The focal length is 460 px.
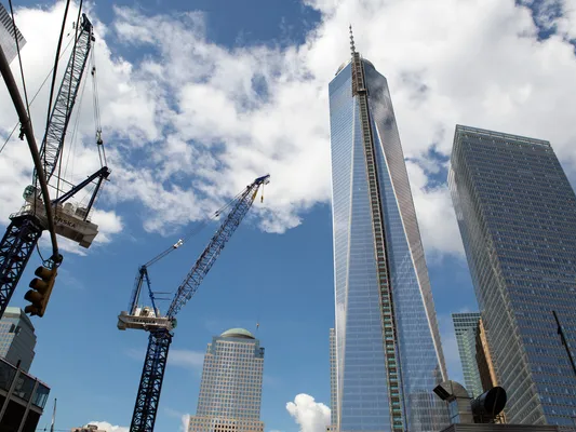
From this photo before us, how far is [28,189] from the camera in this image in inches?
2640

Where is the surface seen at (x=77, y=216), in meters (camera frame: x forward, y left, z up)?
(69.09, 32.20, -0.08)

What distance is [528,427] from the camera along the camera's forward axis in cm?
4124

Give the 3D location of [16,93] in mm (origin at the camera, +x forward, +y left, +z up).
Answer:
(9430, 5676, 2566)

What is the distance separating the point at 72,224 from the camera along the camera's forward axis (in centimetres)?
6851

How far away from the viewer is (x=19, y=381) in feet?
251

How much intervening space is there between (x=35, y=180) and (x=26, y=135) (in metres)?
67.7

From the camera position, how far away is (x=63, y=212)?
68107mm

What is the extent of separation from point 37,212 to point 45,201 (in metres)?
60.4

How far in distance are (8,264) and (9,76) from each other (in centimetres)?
6264

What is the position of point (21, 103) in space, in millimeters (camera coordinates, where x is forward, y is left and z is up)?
(9671, 5727, 2423)

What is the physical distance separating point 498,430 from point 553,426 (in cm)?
566

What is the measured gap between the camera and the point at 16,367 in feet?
247

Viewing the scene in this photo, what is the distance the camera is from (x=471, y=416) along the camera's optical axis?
4683cm

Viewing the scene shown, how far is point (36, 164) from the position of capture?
421 inches

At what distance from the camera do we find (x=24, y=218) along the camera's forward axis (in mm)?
64755
